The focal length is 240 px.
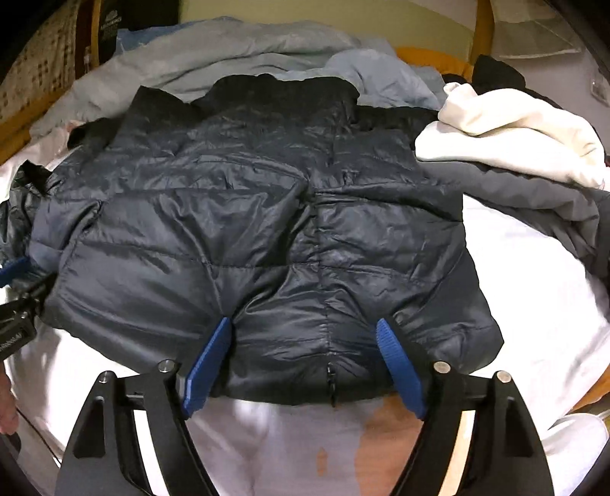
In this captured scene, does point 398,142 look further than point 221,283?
Yes

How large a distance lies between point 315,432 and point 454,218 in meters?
0.165

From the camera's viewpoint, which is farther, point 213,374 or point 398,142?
point 398,142

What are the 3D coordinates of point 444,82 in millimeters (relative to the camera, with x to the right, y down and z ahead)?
(495, -615, 541)

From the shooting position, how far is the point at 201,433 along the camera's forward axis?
8.6 cm

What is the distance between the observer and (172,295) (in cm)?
11.8

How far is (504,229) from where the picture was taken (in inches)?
7.13

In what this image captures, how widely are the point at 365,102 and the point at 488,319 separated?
0.570 metres

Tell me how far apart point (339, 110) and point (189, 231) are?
262 mm

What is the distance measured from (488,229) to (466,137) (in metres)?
0.126

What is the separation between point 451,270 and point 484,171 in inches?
6.78

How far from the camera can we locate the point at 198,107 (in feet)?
1.191

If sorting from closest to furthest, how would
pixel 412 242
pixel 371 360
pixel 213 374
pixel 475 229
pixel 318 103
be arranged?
pixel 213 374 → pixel 371 360 → pixel 412 242 → pixel 475 229 → pixel 318 103

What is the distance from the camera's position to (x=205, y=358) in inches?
3.11

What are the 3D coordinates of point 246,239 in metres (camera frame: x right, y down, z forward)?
(-0.033, -0.010, 0.132)

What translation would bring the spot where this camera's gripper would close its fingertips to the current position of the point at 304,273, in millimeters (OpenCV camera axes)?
(-1, -28, 1)

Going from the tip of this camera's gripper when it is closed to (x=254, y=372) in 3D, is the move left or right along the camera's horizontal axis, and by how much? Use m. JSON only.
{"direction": "left", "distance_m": 0.025}

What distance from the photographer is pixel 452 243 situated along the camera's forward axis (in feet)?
0.448

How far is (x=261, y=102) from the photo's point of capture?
0.351 m

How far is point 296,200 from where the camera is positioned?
0.472ft

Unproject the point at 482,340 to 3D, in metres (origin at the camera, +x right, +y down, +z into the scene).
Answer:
(0.101, 0.047, 0.099)

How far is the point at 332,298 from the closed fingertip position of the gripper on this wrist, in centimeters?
2.2

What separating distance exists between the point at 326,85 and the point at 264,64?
339 mm

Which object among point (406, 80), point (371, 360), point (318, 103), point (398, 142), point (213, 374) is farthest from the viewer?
point (406, 80)

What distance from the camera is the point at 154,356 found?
0.320 ft

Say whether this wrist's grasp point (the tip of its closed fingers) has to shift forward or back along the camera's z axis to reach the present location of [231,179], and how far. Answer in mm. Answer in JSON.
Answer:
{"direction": "forward", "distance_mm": 44}

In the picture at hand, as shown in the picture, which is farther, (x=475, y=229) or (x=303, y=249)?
(x=475, y=229)
